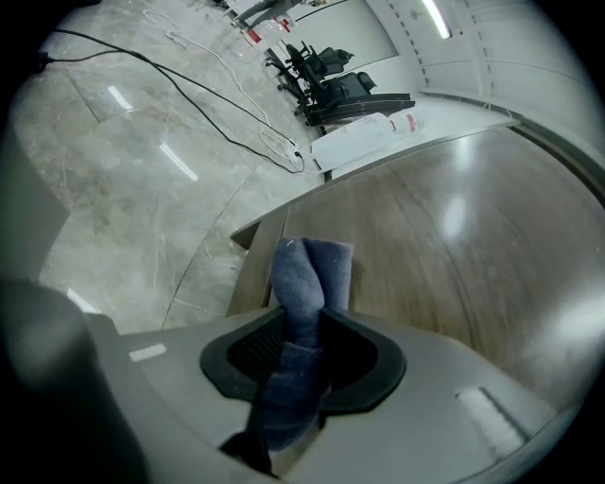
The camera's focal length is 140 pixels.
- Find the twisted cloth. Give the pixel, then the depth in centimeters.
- (306, 273), 10.8 cm
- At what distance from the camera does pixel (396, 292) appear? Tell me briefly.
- Estimated at 9.4 cm.
